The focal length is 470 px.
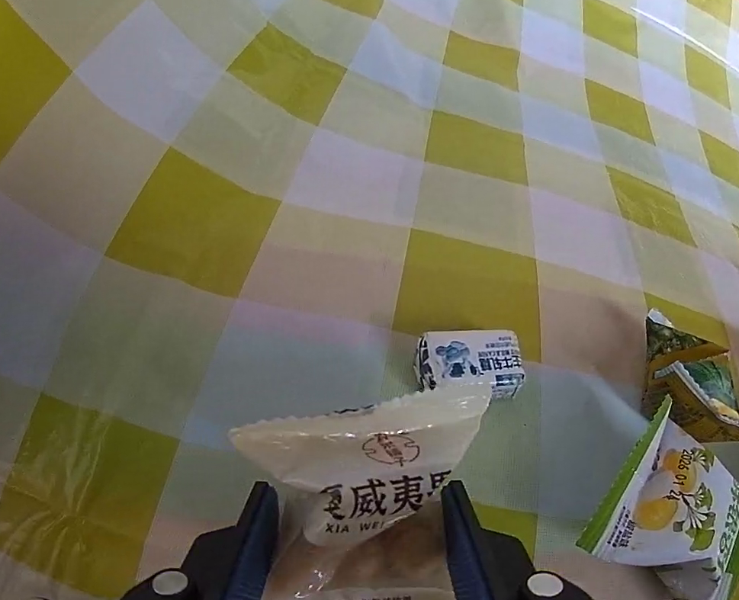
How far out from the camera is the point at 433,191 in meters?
0.219

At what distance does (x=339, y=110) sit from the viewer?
9.39 inches

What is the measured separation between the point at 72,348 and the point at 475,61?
12.13 inches

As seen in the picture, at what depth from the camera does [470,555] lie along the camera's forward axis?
0.078 meters

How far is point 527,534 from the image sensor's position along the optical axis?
0.403ft

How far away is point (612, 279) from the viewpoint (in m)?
0.198

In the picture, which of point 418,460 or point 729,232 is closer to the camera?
point 418,460

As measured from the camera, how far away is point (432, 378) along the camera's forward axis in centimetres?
14.0

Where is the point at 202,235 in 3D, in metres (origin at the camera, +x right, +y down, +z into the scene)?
(-0.065, -0.027, 0.176)

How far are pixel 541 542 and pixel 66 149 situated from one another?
21.4 cm

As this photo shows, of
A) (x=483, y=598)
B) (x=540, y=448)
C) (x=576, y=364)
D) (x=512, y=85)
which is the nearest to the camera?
(x=483, y=598)

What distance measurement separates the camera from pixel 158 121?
0.176 meters

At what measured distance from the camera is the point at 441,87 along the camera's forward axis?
0.280 meters

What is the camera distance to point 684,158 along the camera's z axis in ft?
0.967

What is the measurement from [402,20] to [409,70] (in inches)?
2.29

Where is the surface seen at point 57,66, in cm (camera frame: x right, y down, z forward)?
(-11.7, -9.6, 13.5)

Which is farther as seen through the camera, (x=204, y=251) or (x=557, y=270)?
(x=557, y=270)

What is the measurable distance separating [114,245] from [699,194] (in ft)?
1.164

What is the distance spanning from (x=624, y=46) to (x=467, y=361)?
371mm

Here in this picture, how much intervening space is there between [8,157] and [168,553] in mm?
145

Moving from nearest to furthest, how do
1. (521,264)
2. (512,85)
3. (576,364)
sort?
(576,364) → (521,264) → (512,85)

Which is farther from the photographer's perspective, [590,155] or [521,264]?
[590,155]

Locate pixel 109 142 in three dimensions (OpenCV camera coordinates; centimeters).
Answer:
(-10.1, -6.7, 15.9)
